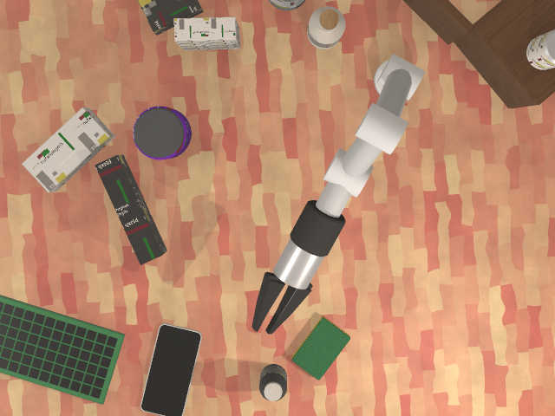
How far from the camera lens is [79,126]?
206.5 cm

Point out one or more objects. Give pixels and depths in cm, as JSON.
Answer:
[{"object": "sponge", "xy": [321, 347], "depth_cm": 213.7}, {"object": "bottle", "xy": [325, 28], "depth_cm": 190.7}]

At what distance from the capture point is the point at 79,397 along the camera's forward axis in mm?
2157

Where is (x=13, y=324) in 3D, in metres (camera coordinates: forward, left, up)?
(2.145, 0.463, -0.205)

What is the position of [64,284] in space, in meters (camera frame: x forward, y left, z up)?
(2.158, 0.376, -0.135)

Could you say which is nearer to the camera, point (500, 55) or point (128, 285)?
point (500, 55)

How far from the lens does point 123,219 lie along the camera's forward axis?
2055mm

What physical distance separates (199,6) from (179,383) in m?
0.658

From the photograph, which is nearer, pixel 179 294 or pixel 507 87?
pixel 507 87

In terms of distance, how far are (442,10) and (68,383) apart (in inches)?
35.81

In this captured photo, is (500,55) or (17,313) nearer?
(500,55)

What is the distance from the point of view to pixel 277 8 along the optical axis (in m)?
2.129

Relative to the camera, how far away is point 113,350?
2.147 meters

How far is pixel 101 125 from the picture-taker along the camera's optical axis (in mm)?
2096

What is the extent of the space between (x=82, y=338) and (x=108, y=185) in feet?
0.955

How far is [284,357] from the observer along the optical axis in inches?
85.19

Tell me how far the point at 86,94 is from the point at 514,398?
92.6 centimetres

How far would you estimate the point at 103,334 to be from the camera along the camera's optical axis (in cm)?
214.6
